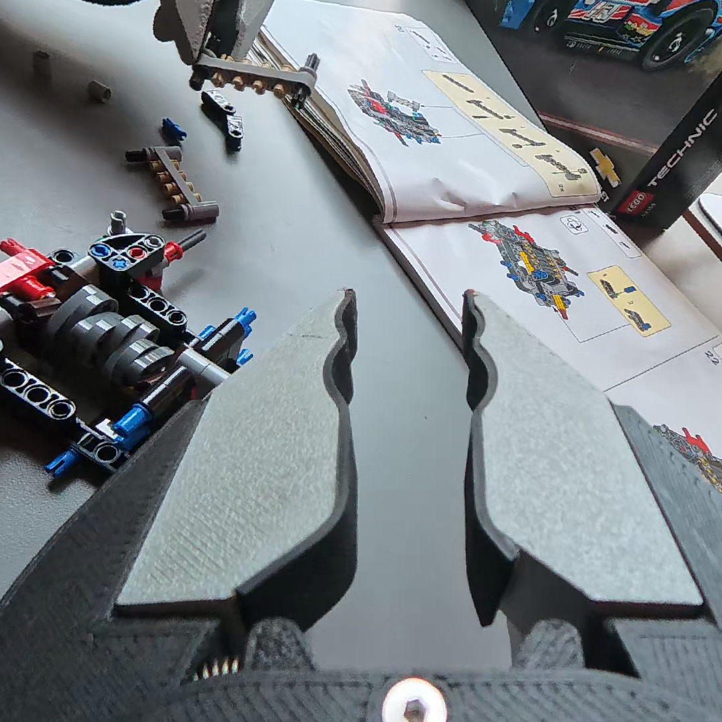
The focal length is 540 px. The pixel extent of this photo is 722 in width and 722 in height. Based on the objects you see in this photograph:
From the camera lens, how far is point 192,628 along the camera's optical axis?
0.209ft

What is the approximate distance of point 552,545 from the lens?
0.068 metres

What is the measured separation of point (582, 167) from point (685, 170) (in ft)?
0.224

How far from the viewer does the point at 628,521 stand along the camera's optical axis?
0.071 meters

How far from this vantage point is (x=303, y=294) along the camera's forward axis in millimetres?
243

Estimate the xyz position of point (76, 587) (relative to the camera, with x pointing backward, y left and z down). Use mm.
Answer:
(-69, 34, 27)

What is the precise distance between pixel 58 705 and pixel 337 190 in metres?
0.272

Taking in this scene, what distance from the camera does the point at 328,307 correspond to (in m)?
0.125

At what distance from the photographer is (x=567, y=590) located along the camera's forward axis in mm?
63

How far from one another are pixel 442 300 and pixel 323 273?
2.33 inches

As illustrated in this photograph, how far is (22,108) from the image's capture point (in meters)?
0.260

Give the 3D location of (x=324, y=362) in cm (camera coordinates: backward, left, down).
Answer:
(-10.5, 0.6, 0.0)

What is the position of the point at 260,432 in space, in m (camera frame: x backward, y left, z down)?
(-0.090, 0.016, 0.011)

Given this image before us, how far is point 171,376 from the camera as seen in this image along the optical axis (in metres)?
0.157

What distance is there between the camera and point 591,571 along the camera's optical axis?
2.57 inches
